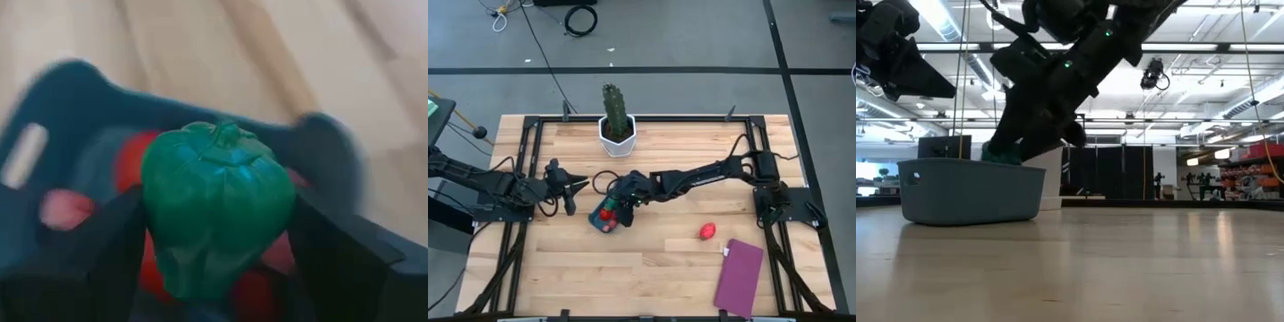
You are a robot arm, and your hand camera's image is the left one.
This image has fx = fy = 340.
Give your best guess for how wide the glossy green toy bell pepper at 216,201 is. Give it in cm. 4.3 centimeters
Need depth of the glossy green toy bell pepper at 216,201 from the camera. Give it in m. 0.085 meters
